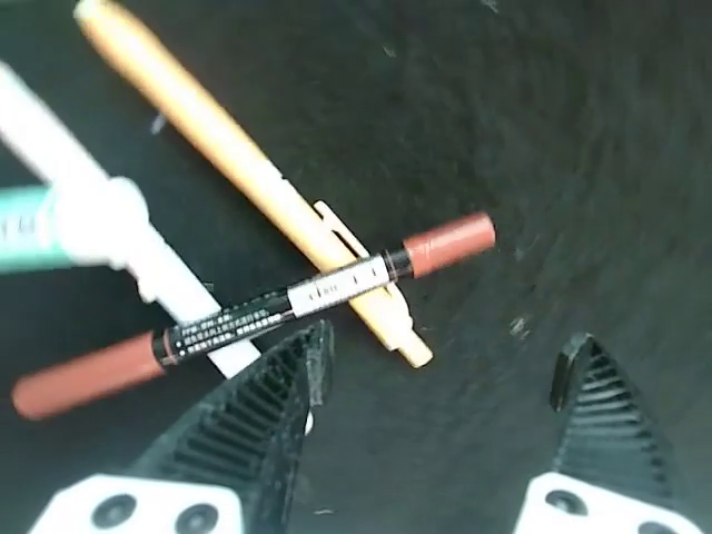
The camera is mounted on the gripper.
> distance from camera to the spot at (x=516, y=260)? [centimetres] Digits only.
17.5
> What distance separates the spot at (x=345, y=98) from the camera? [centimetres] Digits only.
17.0
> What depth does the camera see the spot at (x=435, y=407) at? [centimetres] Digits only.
17.7
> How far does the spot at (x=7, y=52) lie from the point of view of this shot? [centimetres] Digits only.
16.5
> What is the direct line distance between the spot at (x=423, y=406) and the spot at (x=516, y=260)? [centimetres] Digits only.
6.1
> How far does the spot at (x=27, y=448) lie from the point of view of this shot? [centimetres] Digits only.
17.3
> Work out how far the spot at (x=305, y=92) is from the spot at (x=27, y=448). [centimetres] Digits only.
15.5
